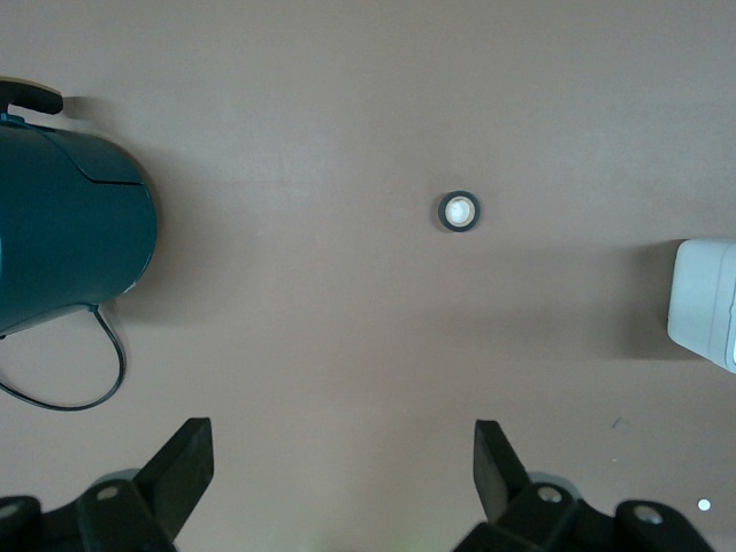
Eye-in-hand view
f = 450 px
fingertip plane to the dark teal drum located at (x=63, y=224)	27.6 centimetres.
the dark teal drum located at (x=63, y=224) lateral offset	Left: 29.1 centimetres.
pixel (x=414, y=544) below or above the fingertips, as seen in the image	Below.
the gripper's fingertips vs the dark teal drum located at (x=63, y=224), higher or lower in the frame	Lower.
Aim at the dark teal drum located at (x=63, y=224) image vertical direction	Up.
